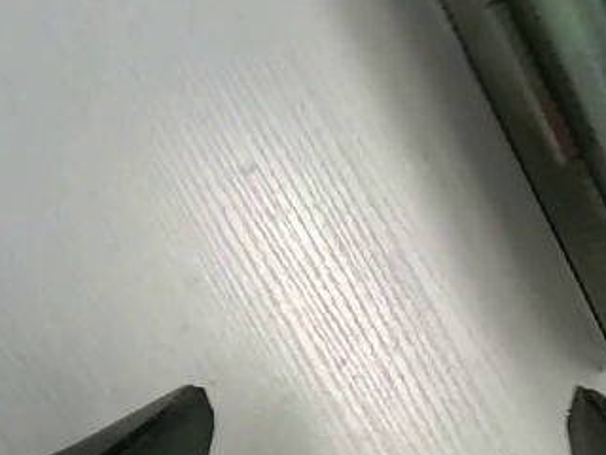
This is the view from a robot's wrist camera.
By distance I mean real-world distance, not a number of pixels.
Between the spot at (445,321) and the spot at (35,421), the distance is 6.7 in.
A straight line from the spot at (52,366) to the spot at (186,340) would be 2.0 in long.
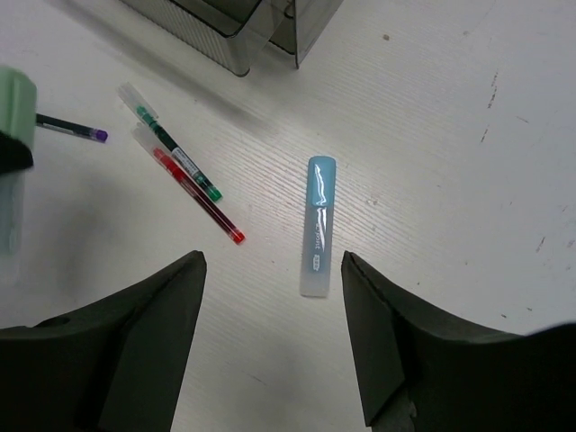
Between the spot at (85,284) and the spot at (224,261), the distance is 4.9 in.
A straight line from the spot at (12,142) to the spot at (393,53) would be 11.9 in long.
